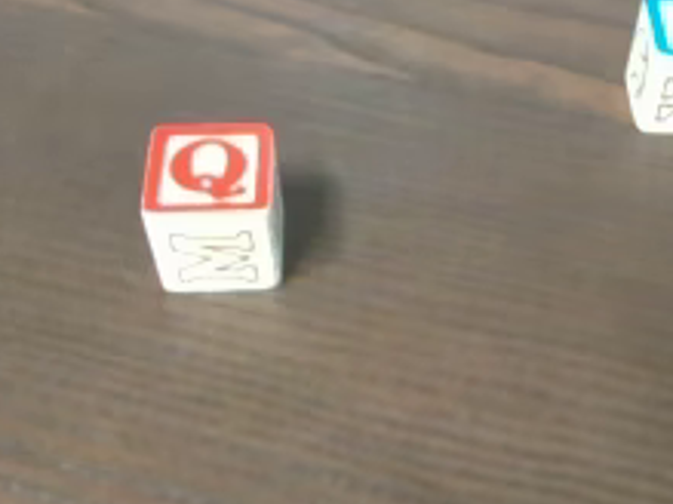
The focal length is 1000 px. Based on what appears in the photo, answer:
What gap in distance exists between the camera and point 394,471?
229 mm

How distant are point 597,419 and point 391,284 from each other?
0.213 ft

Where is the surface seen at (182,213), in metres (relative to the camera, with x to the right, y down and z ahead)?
(-0.034, -0.009, 0.243)

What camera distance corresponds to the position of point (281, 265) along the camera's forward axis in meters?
0.265

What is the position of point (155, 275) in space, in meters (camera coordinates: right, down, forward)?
(-0.046, 0.006, 0.270)

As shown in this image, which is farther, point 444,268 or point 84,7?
point 84,7

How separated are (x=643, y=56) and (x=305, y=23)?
0.364 ft

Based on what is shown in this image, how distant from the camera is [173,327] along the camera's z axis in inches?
10.19

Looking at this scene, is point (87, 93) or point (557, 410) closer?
point (557, 410)

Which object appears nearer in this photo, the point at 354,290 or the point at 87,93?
the point at 354,290

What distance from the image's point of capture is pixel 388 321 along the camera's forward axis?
257 mm

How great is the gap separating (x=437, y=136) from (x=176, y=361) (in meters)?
0.103

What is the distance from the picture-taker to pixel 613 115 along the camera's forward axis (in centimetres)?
30.2

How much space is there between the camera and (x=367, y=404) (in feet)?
0.790

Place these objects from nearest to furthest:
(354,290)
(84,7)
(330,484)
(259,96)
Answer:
(330,484), (354,290), (259,96), (84,7)

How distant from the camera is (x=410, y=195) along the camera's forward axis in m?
0.284

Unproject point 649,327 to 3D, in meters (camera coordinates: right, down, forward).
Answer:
(0.082, 0.019, 0.251)

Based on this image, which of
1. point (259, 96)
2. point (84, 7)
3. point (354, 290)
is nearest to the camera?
point (354, 290)

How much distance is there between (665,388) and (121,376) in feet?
0.437

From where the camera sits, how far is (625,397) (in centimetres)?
23.8

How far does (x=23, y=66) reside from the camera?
0.325m

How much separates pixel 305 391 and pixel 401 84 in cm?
11.4

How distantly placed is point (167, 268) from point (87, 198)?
0.044 metres
